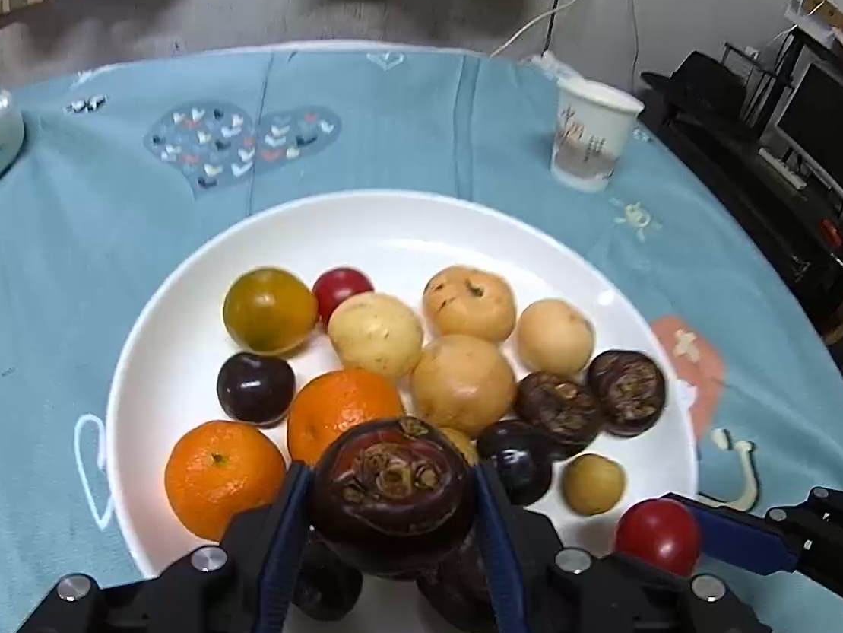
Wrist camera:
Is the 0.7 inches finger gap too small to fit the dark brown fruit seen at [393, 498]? yes
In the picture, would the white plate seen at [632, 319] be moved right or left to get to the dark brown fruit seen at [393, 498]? left
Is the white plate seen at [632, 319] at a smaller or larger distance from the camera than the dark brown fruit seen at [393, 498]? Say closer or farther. farther
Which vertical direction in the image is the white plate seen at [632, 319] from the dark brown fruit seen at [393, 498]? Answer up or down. up
